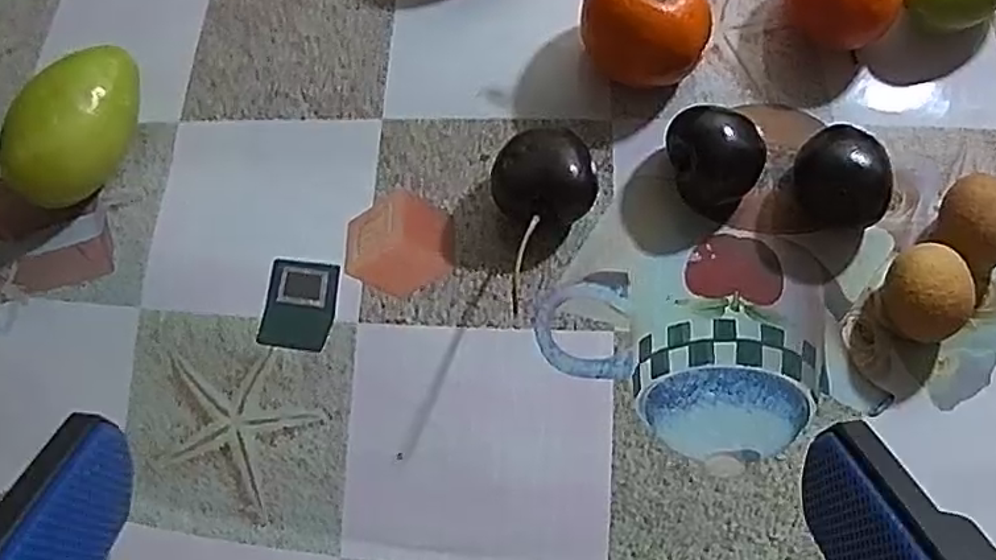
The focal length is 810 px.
1. If a robot misplaced the green fruit near (67, 127) onto the dark cherry near (713, 144)'s location, which direction in the image fixes it, left or right?
left
2. If the photo were rotated 180 degrees, which side of the green fruit near (67, 127) would the dark cherry near (713, 144) be on, right or left?
left
